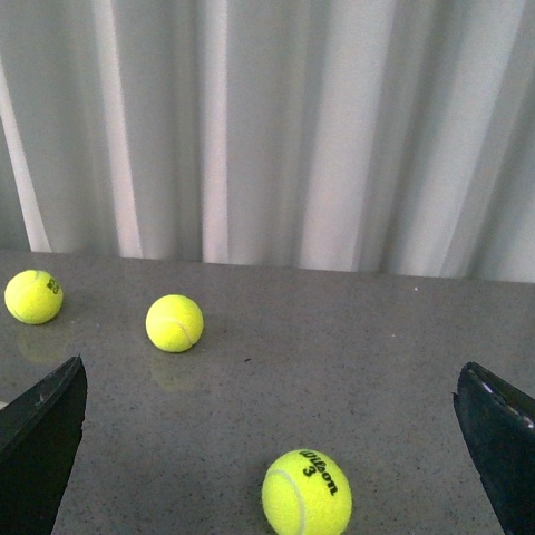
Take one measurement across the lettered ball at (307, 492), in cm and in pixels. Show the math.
Physical size ~ 6.5 cm
Edges: (261, 492), (350, 492)
Apparent size = 350 - 261 = 89 px
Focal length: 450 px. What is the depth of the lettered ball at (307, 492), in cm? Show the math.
Depth = focal length * physical size / apparent size = 450 * 6.5 / 89 = 32.9 cm
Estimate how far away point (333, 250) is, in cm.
70.8
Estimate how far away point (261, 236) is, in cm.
71.5
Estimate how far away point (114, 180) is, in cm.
67.5
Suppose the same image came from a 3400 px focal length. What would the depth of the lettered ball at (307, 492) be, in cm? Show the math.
Depth = focal length * physical size / apparent size = 3400 * 6.5 / 89 = 248.3 cm
